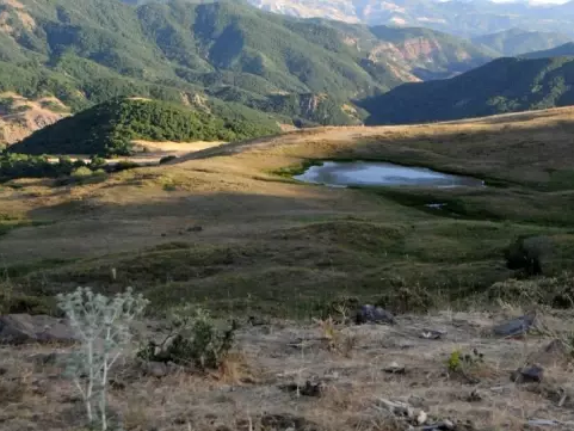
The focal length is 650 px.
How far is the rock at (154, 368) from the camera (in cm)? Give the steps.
Opposite edges: (141, 366), (168, 371)
Physical span ≈ 31.7 cm
Span in the image = √((168 - 141)² + (371 - 366)²) = 27 px
Distance from the camera = focal length × physical span / span in the image = 650 × 31.7 / 27 = 763.1 cm
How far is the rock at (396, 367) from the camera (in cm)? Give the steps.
Opposite edges: (382, 369), (407, 371)
Physical span ≈ 31.8 cm
Span in the image = √((407 - 382)² + (371 - 369)²) = 25 px
Distance from the camera = focal length × physical span / span in the image = 650 × 31.8 / 25 = 826.8 cm
